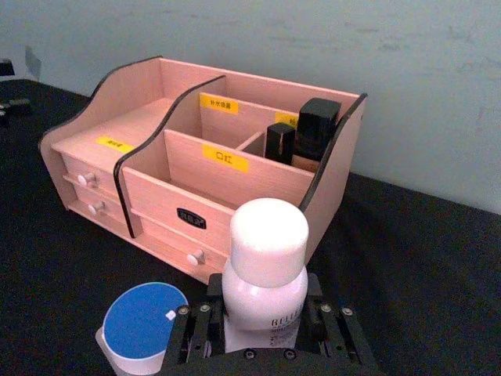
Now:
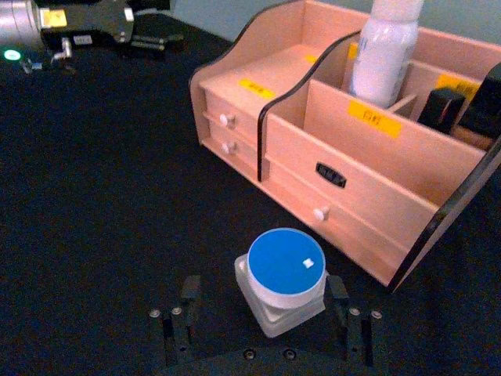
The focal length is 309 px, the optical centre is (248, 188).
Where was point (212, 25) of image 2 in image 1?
[83, 87]
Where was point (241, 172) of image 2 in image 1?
[114, 232]
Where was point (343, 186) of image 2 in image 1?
[205, 227]
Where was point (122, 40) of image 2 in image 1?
out of view
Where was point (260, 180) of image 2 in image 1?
[133, 237]
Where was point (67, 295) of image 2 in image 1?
out of view
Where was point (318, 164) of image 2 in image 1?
[178, 210]
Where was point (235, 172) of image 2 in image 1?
[107, 233]
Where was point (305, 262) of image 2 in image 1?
[168, 315]
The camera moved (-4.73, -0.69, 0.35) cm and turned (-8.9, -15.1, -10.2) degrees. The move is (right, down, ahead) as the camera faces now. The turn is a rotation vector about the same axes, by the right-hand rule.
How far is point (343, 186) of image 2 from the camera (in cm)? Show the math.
Match in image 1: (205, 227)
Lens distortion: small
With the camera's turn undone = (205, 227) rotated by (8.9, 15.1, 10.2) degrees = (285, 178)
Shift in x = 285 − 343 = -58 px
Pixels from centre = 285 − 248 = 37 px
Depth = (focal length × move right − pixels from centre × move ahead) ÷ shift = (309 × (-4.73) − 37 × 0.35) ÷ (-58) = (-1461.57 − 12.95) ÷ (-58) = -1474.52 ÷ (-58) = 25.4 cm
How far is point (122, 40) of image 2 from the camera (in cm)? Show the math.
Match in image 1: out of view, so can't triangulate
Estimated depth ≈ 34.0 cm
